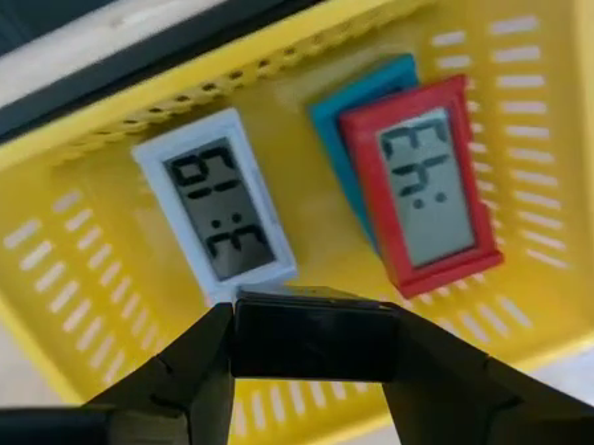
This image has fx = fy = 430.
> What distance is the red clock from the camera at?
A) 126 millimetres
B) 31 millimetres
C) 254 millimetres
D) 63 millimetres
A
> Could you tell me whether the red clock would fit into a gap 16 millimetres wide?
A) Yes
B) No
B
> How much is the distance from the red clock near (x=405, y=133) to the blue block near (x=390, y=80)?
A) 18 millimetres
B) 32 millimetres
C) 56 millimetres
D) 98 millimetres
A
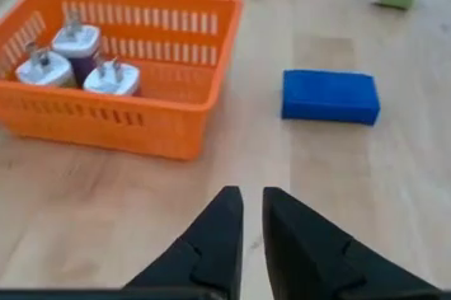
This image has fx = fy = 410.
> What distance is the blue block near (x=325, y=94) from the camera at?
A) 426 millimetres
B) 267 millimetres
B
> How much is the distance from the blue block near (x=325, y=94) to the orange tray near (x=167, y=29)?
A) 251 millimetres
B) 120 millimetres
B
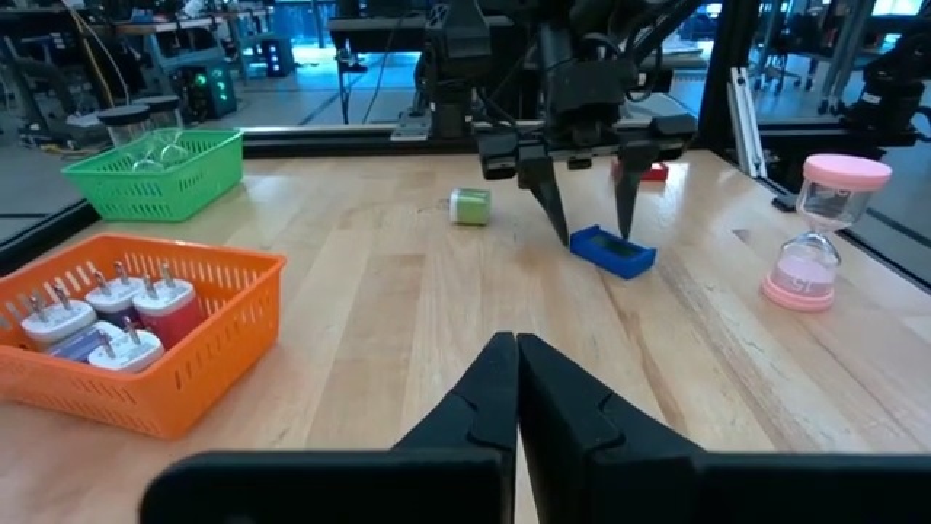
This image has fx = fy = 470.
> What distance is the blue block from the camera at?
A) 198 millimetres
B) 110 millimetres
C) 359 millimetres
C
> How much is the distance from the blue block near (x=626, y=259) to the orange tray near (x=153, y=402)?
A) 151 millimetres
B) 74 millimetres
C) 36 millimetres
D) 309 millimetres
D
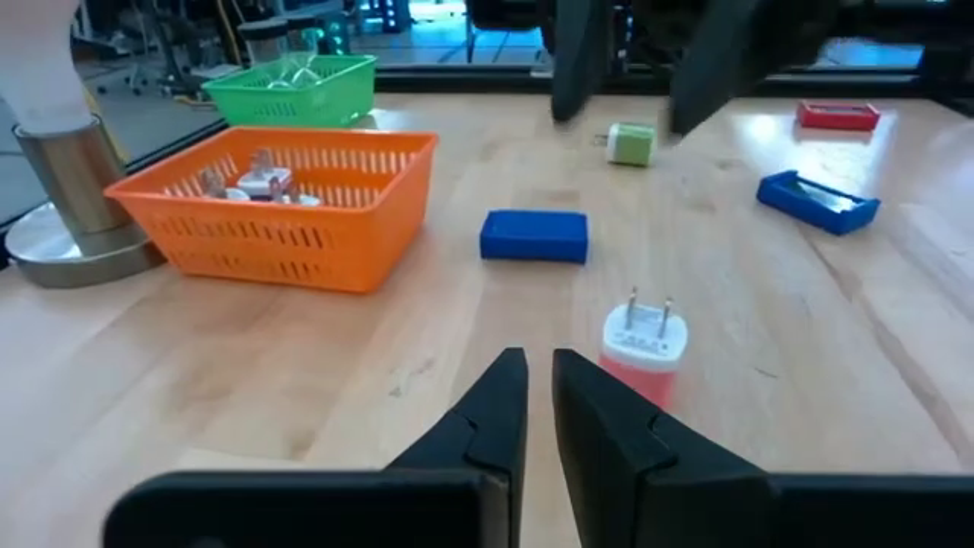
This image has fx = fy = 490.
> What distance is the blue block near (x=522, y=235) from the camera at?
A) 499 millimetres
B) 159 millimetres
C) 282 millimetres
C
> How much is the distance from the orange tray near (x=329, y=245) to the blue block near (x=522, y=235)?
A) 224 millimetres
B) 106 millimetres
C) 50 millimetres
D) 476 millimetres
B
